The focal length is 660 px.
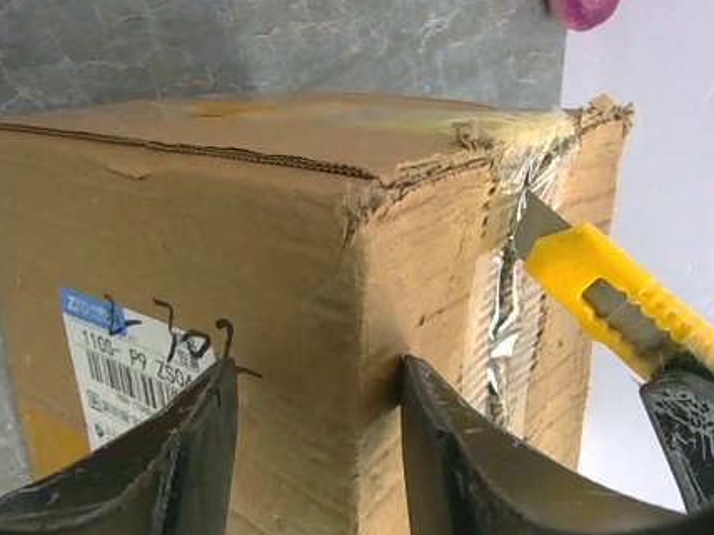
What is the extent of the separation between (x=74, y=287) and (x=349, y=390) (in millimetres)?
106

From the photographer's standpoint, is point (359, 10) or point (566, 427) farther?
point (359, 10)

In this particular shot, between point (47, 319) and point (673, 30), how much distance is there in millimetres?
623

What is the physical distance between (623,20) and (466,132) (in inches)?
22.43

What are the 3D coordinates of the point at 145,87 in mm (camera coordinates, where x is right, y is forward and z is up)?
(-91, 278, 77)

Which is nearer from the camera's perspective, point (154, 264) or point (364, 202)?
point (364, 202)

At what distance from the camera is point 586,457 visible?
80.4 centimetres

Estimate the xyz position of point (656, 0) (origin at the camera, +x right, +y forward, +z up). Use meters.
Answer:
(0.280, 0.630, 0.250)

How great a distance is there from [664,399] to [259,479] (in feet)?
0.34

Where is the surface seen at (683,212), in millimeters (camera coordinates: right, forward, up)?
(324, 666, 54)

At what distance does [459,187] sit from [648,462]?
71.9cm

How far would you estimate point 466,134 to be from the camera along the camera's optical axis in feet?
0.56

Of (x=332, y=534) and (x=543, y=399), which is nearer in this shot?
(x=332, y=534)

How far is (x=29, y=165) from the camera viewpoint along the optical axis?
0.638ft

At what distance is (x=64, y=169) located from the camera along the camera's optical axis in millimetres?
182

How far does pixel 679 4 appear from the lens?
2.035 feet

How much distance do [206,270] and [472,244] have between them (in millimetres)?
66

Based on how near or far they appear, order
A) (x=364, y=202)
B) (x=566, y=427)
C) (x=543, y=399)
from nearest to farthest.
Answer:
(x=364, y=202), (x=543, y=399), (x=566, y=427)

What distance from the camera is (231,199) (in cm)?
14.2

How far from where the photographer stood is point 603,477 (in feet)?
2.62

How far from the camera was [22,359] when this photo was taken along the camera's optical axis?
23.9 cm

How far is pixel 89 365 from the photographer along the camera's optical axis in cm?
20.4

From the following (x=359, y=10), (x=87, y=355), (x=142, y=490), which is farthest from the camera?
(x=359, y=10)
